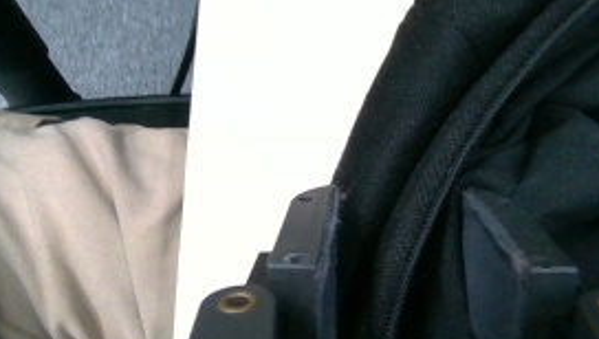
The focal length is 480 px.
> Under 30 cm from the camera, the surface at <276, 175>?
yep
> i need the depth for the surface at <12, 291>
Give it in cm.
26.2 cm
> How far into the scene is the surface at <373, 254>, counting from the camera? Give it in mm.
99 mm
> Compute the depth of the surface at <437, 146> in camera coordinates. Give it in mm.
89 mm
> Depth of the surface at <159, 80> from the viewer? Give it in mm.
892 mm
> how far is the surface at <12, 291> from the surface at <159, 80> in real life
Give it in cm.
67.4 cm
